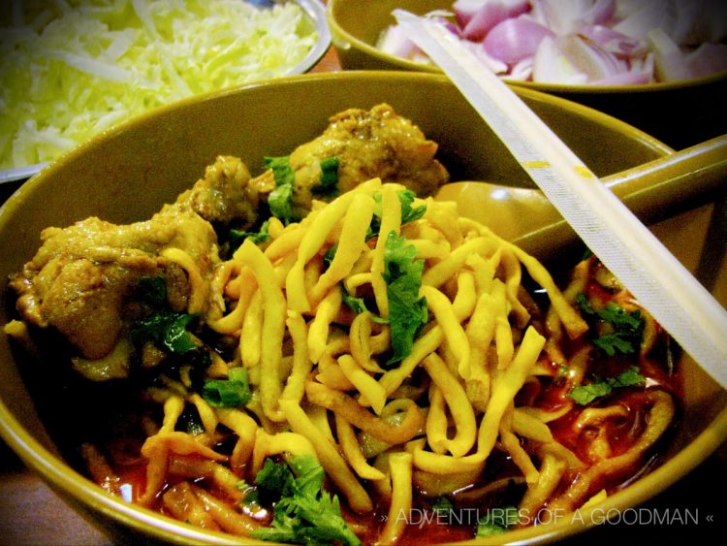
Question: Estimate the distance from the camera to the sliced red onion at (515, 40). Measure in inches. Reply in plain English.
Answer: It's 14 inches away.

Question: In three-dimensional space, how far apart are the chopped cilantro garnish at (403, 295) and the sliced red onion at (515, 40) (inches)? Reply in plain English.
Answer: Around 7 inches.

Question: What's the camera depth reading for the chopped cilantro garnish at (403, 295) (inches)? Reply in plain English.
Answer: Maybe 9 inches.

Question: Along the viewing direction, how far away is the point at (180, 379) (inches)? Reply in plain English.
Answer: The point at (180, 379) sits about 9 inches away.

